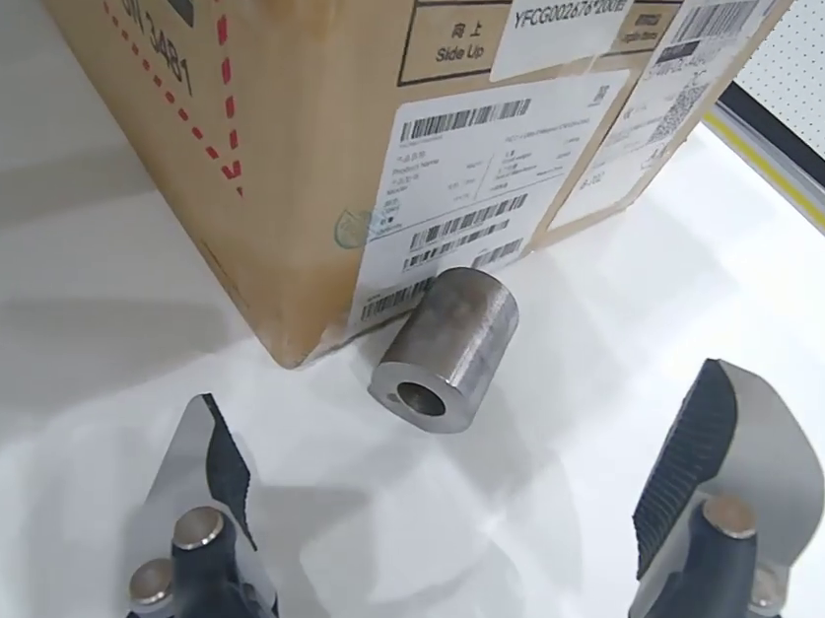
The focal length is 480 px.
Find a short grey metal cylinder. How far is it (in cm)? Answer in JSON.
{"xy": [434, 377], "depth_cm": 15.8}
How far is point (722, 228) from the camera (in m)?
0.318
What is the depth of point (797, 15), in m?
1.757
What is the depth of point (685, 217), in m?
0.310
